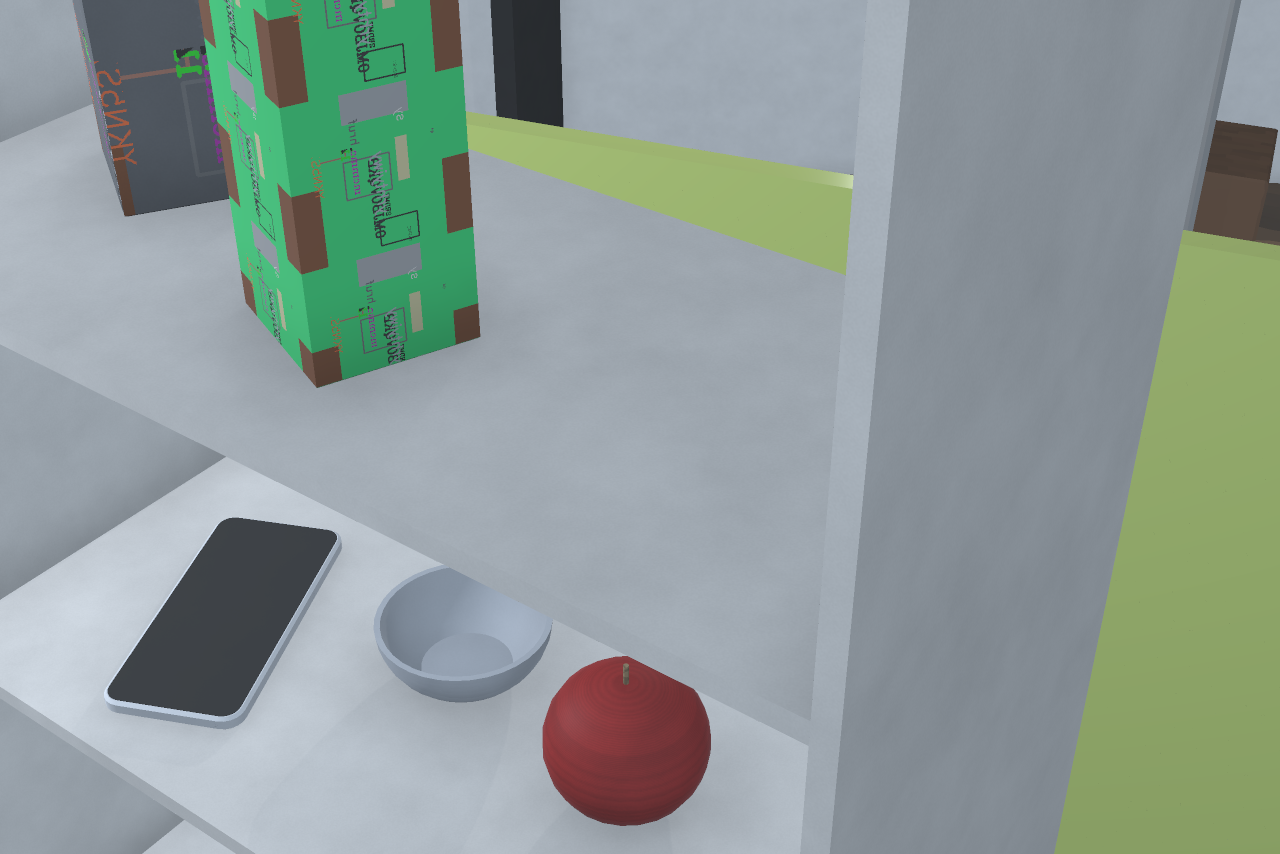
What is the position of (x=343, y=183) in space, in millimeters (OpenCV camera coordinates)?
(-102, -84, 578)

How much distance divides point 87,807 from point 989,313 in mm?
728

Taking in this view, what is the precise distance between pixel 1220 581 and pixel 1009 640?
67.2 cm

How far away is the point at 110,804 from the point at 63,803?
0.126ft

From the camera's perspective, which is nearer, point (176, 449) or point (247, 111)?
point (247, 111)

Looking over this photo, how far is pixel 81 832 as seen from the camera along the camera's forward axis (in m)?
0.993

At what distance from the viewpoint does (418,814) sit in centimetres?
75.9

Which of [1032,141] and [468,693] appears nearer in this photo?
[1032,141]

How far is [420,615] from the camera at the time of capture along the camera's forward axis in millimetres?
847

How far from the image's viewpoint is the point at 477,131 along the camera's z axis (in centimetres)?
121.3

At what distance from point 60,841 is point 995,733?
61.1cm

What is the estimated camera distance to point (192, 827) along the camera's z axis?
3.486 ft

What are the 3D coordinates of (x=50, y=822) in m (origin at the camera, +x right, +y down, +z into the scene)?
(-0.340, 0.228, 0.969)

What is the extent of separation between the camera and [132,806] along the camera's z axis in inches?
40.26

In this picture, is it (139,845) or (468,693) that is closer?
(468,693)

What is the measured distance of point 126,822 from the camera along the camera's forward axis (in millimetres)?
1023

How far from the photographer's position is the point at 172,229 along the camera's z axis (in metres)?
0.716
